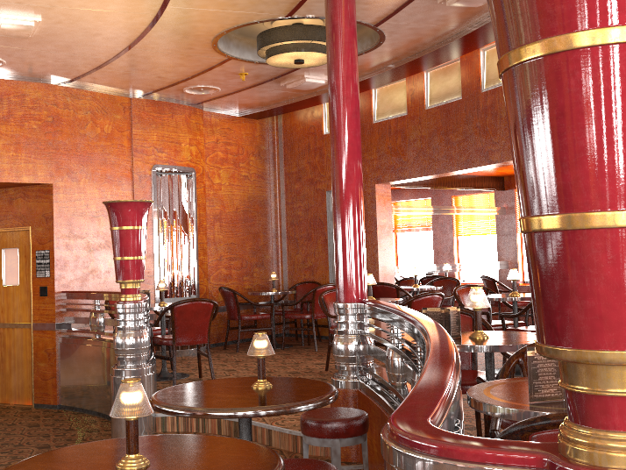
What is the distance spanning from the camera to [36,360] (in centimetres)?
850

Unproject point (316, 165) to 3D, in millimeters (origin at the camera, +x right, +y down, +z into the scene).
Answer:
(54, -980, 10909)

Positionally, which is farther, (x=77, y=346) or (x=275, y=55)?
(x=77, y=346)

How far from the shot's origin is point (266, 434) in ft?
17.7

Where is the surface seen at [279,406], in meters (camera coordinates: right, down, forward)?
(-0.14, 0.69, 3.15)

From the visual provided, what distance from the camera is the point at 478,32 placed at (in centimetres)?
713

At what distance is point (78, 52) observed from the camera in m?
7.41

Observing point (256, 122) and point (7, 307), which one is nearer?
point (7, 307)

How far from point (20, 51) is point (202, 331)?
3179mm

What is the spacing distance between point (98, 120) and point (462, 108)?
417cm

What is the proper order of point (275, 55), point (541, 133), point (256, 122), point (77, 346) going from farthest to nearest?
point (256, 122) > point (77, 346) > point (275, 55) > point (541, 133)

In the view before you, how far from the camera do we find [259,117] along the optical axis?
11.1 meters

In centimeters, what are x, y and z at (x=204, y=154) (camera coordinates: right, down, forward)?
(-145, -107, 1032)

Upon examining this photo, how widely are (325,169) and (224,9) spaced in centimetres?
465

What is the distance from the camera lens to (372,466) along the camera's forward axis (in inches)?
180

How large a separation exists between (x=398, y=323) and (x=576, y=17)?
9.88 ft

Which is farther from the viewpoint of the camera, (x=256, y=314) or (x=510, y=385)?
(x=256, y=314)

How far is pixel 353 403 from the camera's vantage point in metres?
4.90

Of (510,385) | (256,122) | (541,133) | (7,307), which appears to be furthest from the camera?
(256,122)

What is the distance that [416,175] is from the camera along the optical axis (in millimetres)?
9384

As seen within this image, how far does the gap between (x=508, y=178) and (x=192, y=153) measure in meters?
4.81

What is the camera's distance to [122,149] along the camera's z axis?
9221 millimetres

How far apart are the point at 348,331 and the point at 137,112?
5434 millimetres
